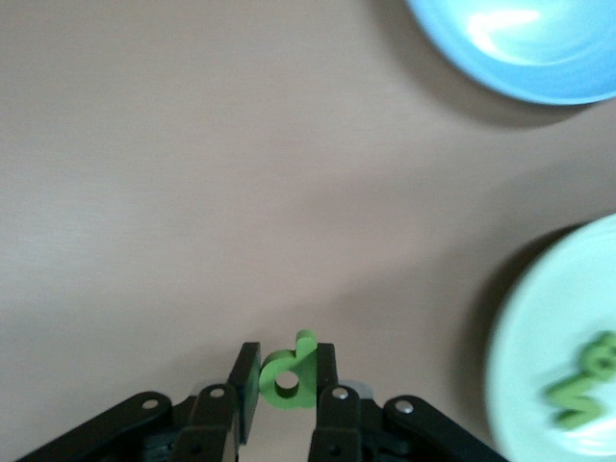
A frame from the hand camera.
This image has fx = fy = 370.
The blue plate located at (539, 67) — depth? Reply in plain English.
The estimated depth of the blue plate located at (539, 67) from the camera is 21.8 centimeters.
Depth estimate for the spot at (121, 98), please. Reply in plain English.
The camera depth at the spot at (121, 98) is 19.8 centimeters.
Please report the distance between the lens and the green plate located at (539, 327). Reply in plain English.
From the viewpoint of this photo, the green plate located at (539, 327) is 22.4 centimeters away.
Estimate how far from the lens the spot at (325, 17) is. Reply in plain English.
The spot at (325, 17) lies at roughly 20.4 centimeters from the camera.
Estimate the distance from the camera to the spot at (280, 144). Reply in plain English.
The distance between the lens and the spot at (280, 144) is 20.8 centimeters.
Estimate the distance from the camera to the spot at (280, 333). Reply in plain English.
The camera is separated from the spot at (280, 333) by 21.7 centimeters.
